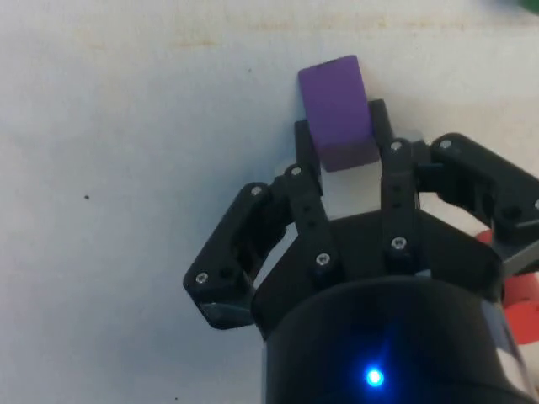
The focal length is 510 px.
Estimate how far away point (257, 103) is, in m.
0.256
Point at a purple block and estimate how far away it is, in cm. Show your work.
Pixel: (337, 109)
Opposite edges: (309, 121), (368, 107)
Apparent size = √((368 - 309)² + (121 - 107)²) = 61 px
Actual size ≈ 2.7 cm
Distance from the camera = focal length · actual size / apparent size = 510 · 2.7 / 61 = 22.6 cm
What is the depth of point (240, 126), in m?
0.264
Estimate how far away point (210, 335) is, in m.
0.353
